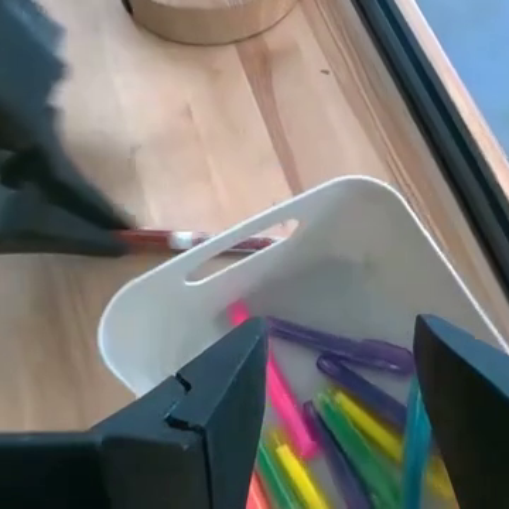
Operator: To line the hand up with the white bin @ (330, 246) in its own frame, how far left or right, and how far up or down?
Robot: Move 5 mm to the right and 31 mm down.
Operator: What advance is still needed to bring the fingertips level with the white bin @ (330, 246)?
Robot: About 148 mm, forward only.
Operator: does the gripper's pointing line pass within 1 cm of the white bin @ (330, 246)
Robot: no
